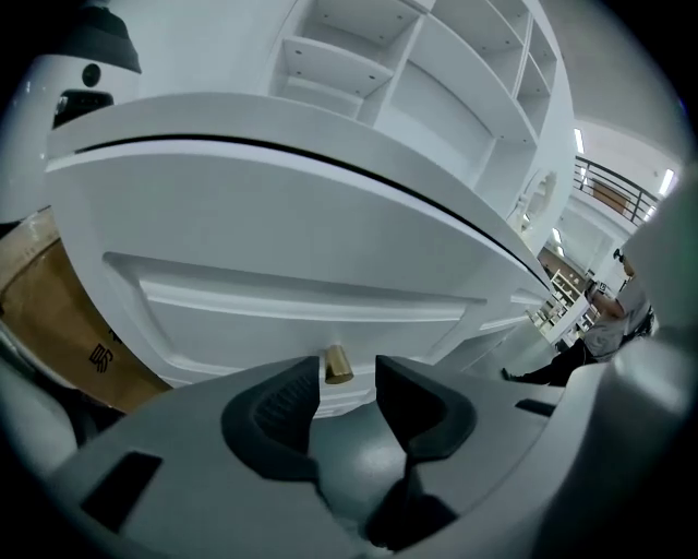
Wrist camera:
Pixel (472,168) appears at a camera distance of 25 inches.
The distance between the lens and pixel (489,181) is 25 inches.
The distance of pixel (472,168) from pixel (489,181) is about 5 inches.
